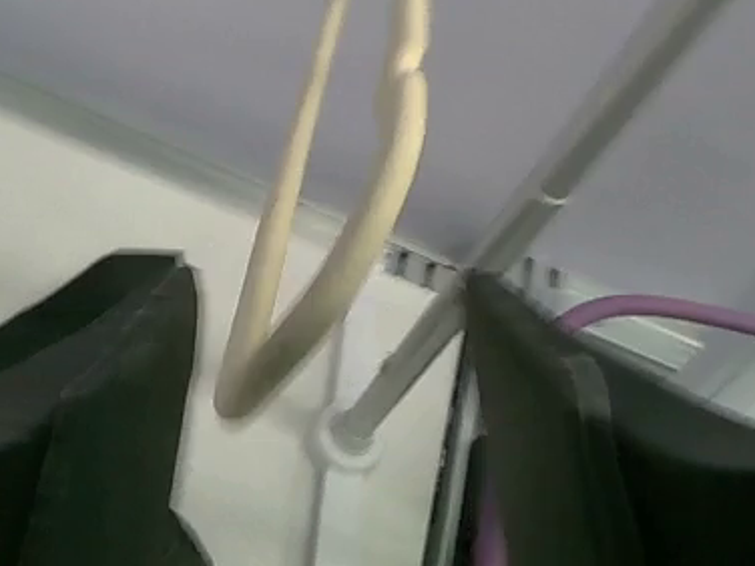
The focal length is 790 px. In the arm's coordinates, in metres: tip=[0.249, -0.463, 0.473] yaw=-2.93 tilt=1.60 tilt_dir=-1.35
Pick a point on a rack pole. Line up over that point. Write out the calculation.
Rack pole: pixel (645, 43)
Where the gripper would land: below the picture
Gap right in the picture ≈ 0.128 m
Gap up in the picture ≈ 0.159 m
Picture right, in the arm's axes = (cos(yaw), sin(yaw)) = (cos(-2.93), sin(-2.93)) = (-0.978, -0.210)
Picture up, in the arm's axes = (-sin(yaw), cos(yaw)) = (0.210, -0.978)
Move = gap right × picture right + gap up × picture up = 0.128 × (-0.978, -0.210) + 0.159 × (0.210, -0.978) = (-0.092, -0.182) m
Target = tip + move = (0.249, -0.463) + (-0.092, -0.182) = (0.157, -0.645) m
Distance to move = √((-0.092)² + (-0.182)²) = 0.204 m
Lined up before the move (within 0.02 m)? 0.204 ≥ 0.02, so no
